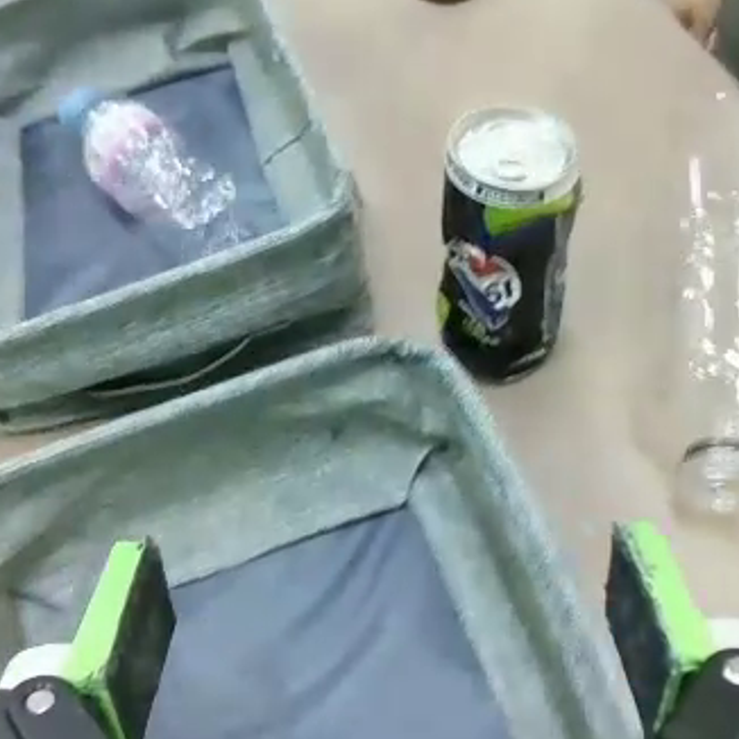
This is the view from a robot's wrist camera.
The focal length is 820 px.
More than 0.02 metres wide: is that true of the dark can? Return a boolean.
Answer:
true
